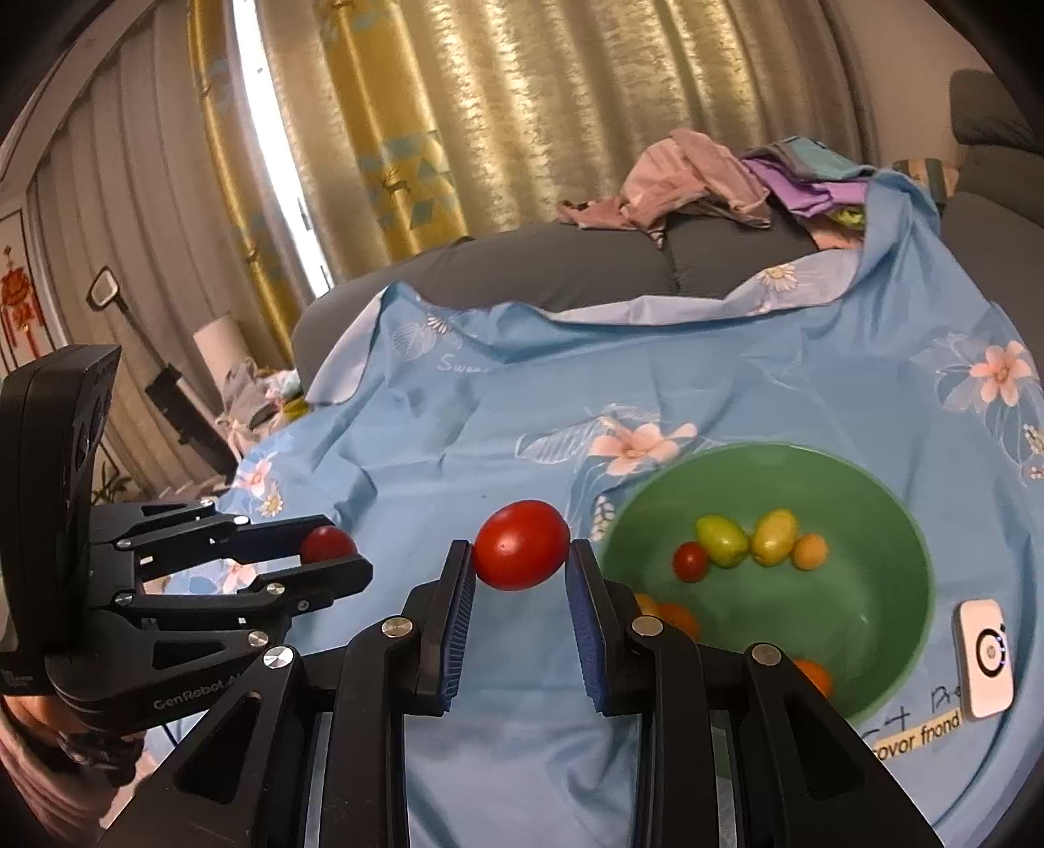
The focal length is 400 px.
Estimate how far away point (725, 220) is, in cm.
52.5
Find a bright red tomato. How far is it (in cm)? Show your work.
Location: (521, 545)
Opposite edges: (501, 509), (539, 584)
Apparent size = √((539 − 501)² + (584 − 509)²) = 84 px
Real size ≈ 2.5 cm
Distance = focal length × real size / apparent size = 400 × 2.5 / 84 = 11.9 cm
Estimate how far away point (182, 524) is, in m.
0.13
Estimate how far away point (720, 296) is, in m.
0.55
